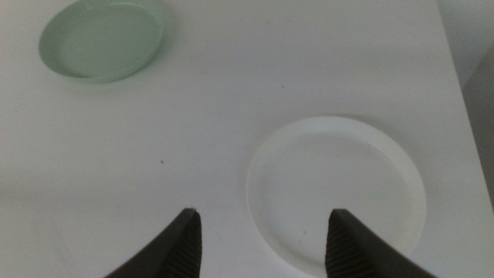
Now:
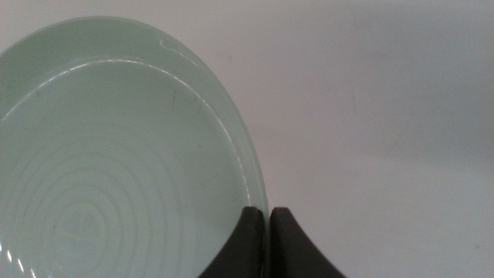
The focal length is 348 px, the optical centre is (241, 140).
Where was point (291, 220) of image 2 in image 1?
on the gripper
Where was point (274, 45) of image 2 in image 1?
[154, 75]
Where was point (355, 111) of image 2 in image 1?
[193, 102]
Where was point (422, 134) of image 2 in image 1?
[223, 108]
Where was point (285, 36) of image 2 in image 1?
[160, 71]
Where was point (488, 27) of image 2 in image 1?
[255, 62]
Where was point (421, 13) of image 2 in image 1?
[225, 58]
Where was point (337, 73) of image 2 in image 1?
[186, 86]
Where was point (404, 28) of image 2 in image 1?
[217, 64]
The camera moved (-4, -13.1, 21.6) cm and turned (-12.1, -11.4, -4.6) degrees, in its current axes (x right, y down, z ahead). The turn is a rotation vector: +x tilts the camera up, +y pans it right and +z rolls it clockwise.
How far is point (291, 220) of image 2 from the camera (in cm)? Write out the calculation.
Same point in image 1: it moves with the camera, so can't triangulate
Estimated depth ≈ 10.5 cm
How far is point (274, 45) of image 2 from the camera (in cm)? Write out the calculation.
Same point in image 1: (154, 75)
Lens distortion: small
Without the rotation = (154, 75) rotated by (12.1, 11.4, 4.6) degrees = (231, -7)
Disparity in y = -7 - 45 = -52 px
Pixels from centre = -7 - 140 = -147 px
Depth = (focal length · move down - pixels from centre · move ahead) / disparity = (348 · (-13.1) - (-147) · 21.6) / (-52) = (-4558.8 - (-3175.2)) / (-52) = -1383.6 / (-52) = 26.6 cm
